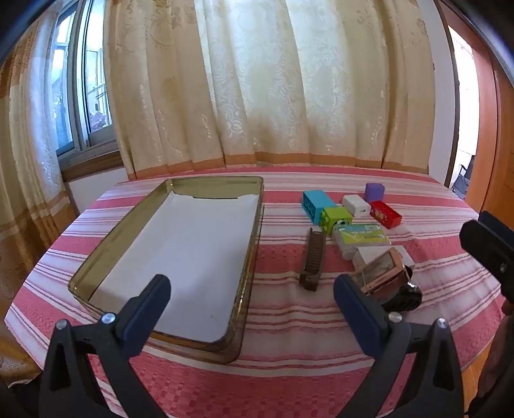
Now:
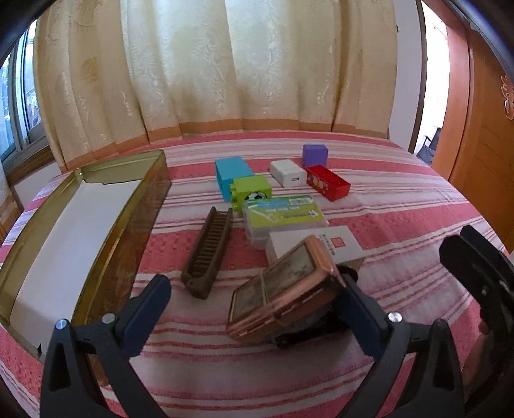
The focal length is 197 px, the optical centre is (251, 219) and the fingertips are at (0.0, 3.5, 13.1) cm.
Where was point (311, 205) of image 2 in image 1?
[379, 231]
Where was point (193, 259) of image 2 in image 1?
[306, 263]
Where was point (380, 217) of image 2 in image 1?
[422, 242]
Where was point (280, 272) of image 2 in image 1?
[374, 268]
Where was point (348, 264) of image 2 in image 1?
[409, 267]
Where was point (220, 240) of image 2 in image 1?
[322, 251]
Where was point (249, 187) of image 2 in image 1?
[337, 215]
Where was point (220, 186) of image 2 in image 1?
[309, 212]
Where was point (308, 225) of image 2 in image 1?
[380, 244]
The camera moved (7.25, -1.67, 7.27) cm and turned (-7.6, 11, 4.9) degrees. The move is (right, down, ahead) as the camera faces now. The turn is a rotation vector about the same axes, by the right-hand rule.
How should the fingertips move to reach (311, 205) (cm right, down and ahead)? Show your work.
Same point in image 1: (379, 231)
Lens distortion: too large to triangulate
Depth by eye ≈ 19.2 cm
Right of the camera ≈ 6.1 cm
Down from the camera ≈ -1.4 cm
Offset = (right, down, depth) − fingertips = (6.1, -1.4, 19.2) − (0.0, 3.5, 13.1) = (6.1, -4.9, 6.1) cm
Between the fingers? no
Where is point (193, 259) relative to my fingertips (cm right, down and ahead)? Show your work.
Same point in image 1: (306, 263)
Lens distortion: too large to triangulate
Depth by eye ≈ 15.6 cm
Right of the camera ≈ -4.8 cm
Down from the camera ≈ 3.3 cm
Offset = (right, down, depth) − fingertips = (-4.8, 3.3, 15.6) − (0.0, 3.5, 13.1) = (-4.8, -0.2, 2.5) cm
Between the fingers? no
